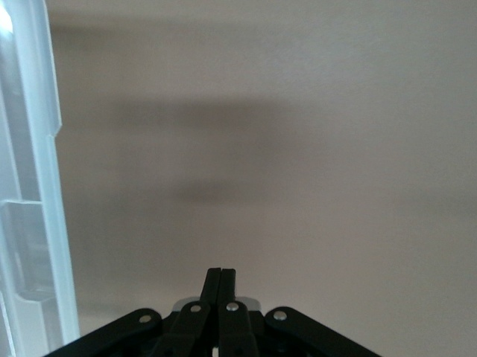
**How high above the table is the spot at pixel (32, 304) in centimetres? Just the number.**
16.8

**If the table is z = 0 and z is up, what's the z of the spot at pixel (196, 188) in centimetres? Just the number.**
0.0

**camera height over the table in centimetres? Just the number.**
33.8

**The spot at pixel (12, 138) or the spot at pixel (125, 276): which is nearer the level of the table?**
spot at pixel (125, 276)

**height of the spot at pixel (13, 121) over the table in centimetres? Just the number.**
16.8

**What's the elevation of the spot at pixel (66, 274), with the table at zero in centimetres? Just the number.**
16.7

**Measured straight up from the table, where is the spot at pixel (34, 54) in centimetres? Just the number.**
16.8

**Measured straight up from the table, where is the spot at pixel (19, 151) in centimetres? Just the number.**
16.9

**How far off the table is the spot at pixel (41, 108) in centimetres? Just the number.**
16.8

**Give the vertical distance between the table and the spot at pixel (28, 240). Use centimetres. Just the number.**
16.8

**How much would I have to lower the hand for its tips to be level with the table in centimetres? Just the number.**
20.3

